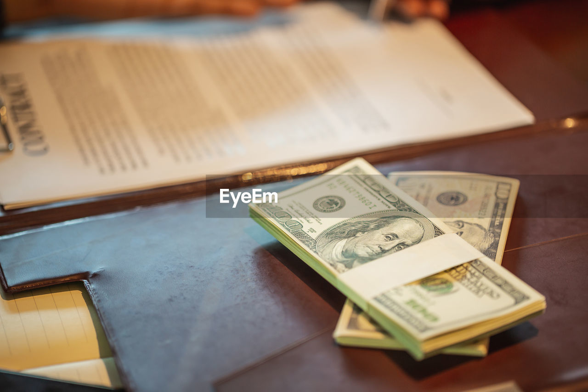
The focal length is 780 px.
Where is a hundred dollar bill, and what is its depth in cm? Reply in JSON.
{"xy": [397, 259], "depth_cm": 37.3}
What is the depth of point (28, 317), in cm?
39.0
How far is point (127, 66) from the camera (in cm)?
55.8
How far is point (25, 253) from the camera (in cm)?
41.1
